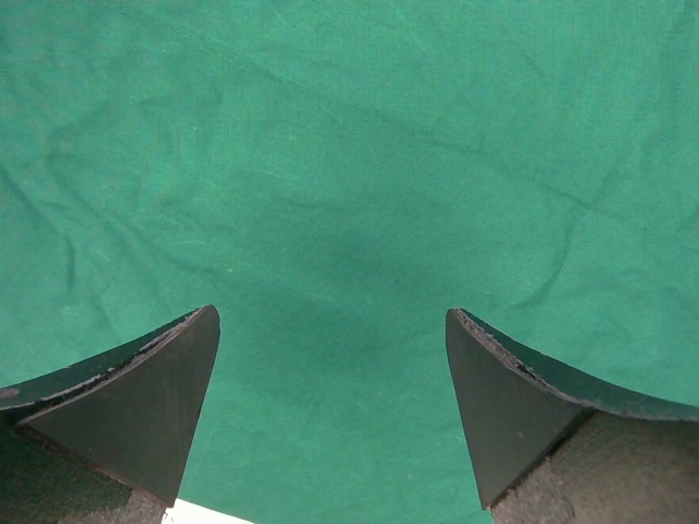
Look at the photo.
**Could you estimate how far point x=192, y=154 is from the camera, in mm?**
about 266 millimetres

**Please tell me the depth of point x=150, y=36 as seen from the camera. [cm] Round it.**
about 25 centimetres

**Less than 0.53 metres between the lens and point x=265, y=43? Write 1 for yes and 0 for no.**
1

